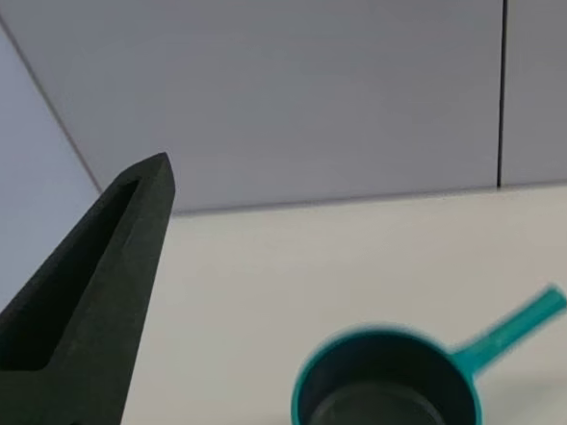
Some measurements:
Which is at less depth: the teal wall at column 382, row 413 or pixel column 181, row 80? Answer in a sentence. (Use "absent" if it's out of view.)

absent

Point to the saucepan, then give the depth in centimetres. (Use "absent" if it's out of view.)

column 390, row 424, 42cm

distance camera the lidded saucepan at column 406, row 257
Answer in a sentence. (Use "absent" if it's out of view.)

absent

